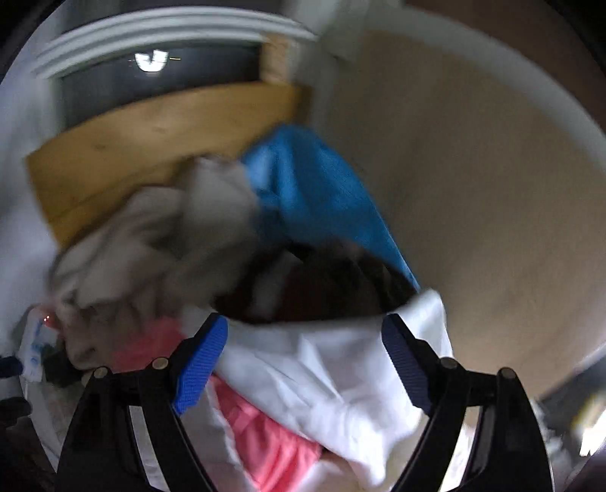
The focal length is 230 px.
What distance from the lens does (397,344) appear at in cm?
9.2

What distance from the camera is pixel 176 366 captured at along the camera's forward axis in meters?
0.066

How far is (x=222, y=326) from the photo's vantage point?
106 millimetres

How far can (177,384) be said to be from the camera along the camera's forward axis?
0.195ft

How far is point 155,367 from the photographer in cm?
6.4

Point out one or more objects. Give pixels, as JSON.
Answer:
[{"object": "white shirt", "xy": [322, 379]}, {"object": "pink garment", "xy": [265, 428]}]

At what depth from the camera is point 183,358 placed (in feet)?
0.234

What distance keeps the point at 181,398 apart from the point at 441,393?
8.4 centimetres

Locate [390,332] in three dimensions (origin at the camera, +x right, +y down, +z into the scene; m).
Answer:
(0.042, 0.038, 0.101)

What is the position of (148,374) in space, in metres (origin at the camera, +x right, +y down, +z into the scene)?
(-0.054, 0.043, 0.060)

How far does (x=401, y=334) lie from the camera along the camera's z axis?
91 millimetres

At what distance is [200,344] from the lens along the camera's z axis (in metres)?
0.082
